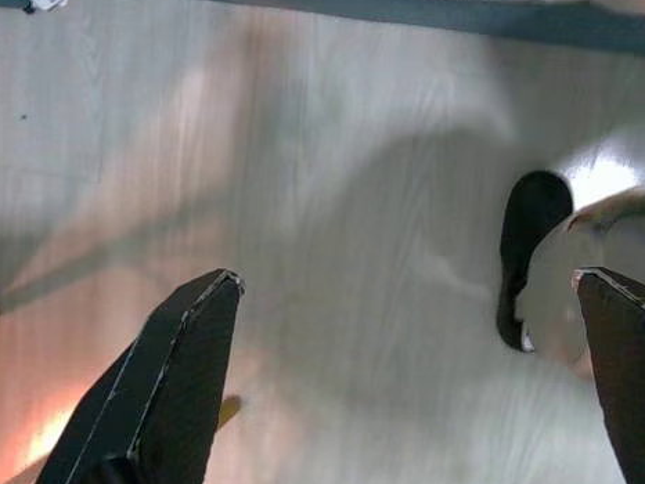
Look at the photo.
Measured from the camera, the spot at (182, 58) is 66.4 cm away.
As far as I can tell, the spot at (505, 425) is 64.4 cm from the camera.
From the viewpoint of this photo, the spot at (132, 112) is 69.3 cm away.
Checking the spot at (292, 299) against the spot at (25, 427), the one with less depth is the spot at (292, 299).
Relative to the camera, the spot at (237, 437) sits at a depth of 74.2 cm.
The distance from the camera to the spot at (616, 147) comes out to 57.2 cm.
A string stretched from the spot at (292, 299) to the spot at (616, 147) would measure 40.3 cm.
A straight line from the spot at (237, 437) to the spot at (25, 427) would be 31.1 cm long.
